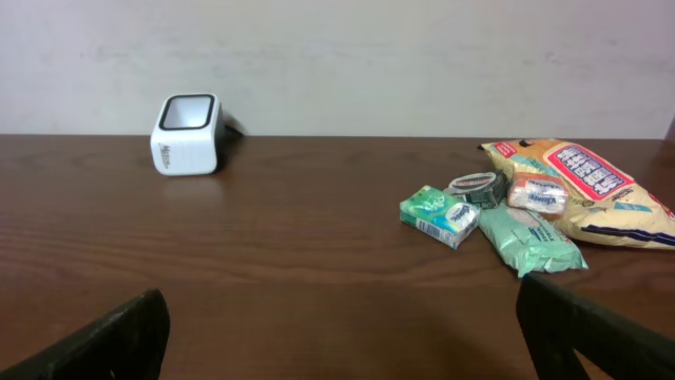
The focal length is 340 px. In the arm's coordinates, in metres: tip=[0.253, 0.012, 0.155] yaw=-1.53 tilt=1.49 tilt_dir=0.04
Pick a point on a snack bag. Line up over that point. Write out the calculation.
Snack bag: pixel (615, 215)
Going straight down, the gripper lands: below the image
Error right in the image ≈ 0.269 m
Error up in the image ≈ 0.207 m
Image right, in the arm's axes = (cos(yaw), sin(yaw)) = (cos(-1.53), sin(-1.53)) = (0.041, -0.999)
Image up, in the arm's axes = (-sin(yaw), cos(yaw)) = (0.999, 0.041)
Move = error right × image right + error up × image up = 0.269 × (0.041, -0.999) + 0.207 × (0.999, 0.041) = (0.218, -0.260) m
Goal = tip + move = (0.253, 0.012) + (0.218, -0.260) = (0.471, -0.248) m
Length of the move = √(0.218² + (-0.260)²) = 0.339 m
Lined up already (within 0.02 m)? 0.339 ≥ 0.02, so no
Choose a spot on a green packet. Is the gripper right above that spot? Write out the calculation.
Green packet: pixel (444, 216)
Going straight down, the gripper lands: below the image
Error right in the image ≈ 0.115 m
Error up in the image ≈ 0.239 m
Image right, in the arm's axes = (cos(yaw), sin(yaw)) = (cos(-1.53), sin(-1.53)) = (0.041, -0.999)
Image up, in the arm's axes = (-sin(yaw), cos(yaw)) = (0.999, 0.041)
Move = error right × image right + error up × image up = 0.115 × (0.041, -0.999) + 0.239 × (0.999, 0.041) = (0.243, -0.105) m
Goal = tip + move = (0.253, 0.012) + (0.243, -0.105) = (0.496, -0.093) m
Length of the move = √(0.243² + (-0.105)²) = 0.265 m
Lined up (within 0.02 m)? 0.265 ≥ 0.02, so no
